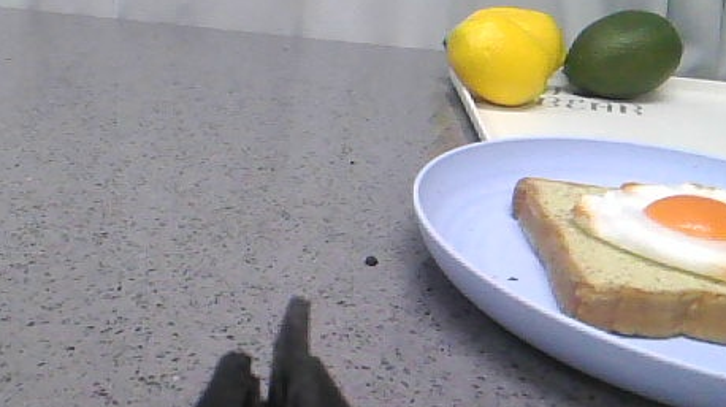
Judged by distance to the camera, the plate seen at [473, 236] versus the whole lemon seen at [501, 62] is closer.
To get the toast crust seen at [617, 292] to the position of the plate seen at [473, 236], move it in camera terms 3.3cm left, 2.0cm up and 7.2cm forward.
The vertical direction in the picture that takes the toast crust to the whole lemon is up.
